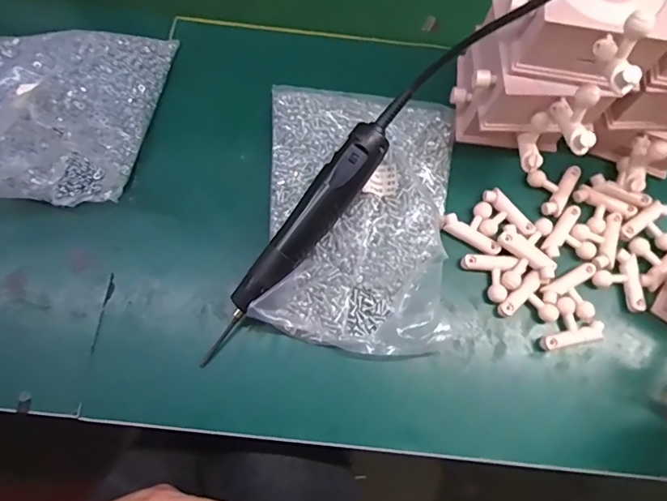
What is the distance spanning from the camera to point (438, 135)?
494mm

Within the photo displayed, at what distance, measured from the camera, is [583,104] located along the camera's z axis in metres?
0.370

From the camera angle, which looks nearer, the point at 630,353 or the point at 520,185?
the point at 630,353

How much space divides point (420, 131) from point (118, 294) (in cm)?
34.2

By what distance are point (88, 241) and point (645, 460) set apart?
577 millimetres

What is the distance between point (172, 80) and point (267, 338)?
298 millimetres

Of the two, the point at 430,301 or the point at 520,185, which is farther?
the point at 520,185

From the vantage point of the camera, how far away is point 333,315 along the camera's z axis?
0.448 metres

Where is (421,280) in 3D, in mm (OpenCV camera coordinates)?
(79, 27, 427)

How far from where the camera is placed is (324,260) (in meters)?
0.442

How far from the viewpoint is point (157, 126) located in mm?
491

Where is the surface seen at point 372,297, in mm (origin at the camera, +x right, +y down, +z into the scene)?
(38, 44, 453)

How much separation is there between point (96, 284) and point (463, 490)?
0.941 meters

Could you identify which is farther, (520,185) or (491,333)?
(520,185)

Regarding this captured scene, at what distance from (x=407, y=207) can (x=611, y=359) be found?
244mm

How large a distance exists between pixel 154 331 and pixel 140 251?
3.18 inches

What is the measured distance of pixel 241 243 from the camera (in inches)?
18.32

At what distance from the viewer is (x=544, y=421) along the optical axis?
451 millimetres

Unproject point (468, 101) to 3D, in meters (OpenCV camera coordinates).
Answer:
(0.137, -0.151, 0.483)

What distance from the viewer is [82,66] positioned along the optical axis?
46.6cm

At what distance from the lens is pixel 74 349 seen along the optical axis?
0.439 m
